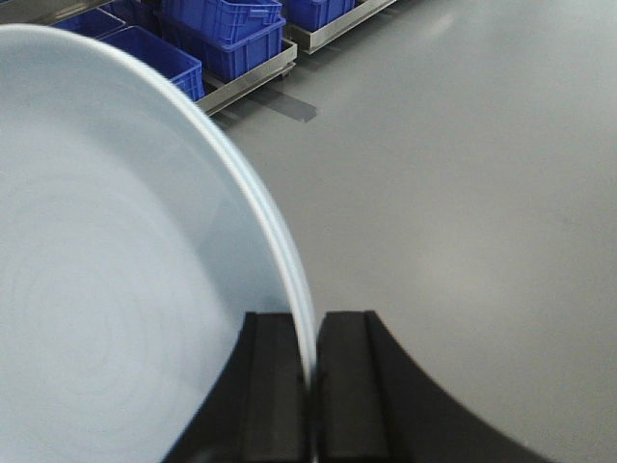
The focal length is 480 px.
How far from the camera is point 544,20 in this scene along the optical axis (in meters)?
2.837

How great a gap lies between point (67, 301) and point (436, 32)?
8.819 ft

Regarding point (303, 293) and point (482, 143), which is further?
point (482, 143)

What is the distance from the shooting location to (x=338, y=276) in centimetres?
143.5

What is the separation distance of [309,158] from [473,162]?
597 millimetres

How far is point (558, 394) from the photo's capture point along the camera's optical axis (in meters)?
1.190

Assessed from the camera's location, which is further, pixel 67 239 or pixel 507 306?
pixel 507 306

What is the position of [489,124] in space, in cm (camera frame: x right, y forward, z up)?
(71.8, 190.0, 36.0)

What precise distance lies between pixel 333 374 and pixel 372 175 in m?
1.620

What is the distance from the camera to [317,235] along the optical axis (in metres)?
1.541

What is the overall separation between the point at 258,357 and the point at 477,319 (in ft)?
4.317

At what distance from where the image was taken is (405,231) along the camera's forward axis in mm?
1502

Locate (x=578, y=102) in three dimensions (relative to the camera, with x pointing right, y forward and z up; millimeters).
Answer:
(1216, 2159, 508)

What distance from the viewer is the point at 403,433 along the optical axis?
70mm

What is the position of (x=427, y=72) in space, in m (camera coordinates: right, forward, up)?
(0.551, 2.207, 0.659)

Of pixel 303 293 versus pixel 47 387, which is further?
pixel 47 387

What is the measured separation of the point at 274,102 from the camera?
2.059 metres

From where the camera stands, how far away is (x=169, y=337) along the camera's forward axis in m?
0.143

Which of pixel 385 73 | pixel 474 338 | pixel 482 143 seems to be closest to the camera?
pixel 474 338

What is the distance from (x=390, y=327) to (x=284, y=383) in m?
1.328

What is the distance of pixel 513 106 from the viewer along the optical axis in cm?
201.4

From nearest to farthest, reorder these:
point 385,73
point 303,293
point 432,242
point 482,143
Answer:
point 303,293, point 432,242, point 482,143, point 385,73
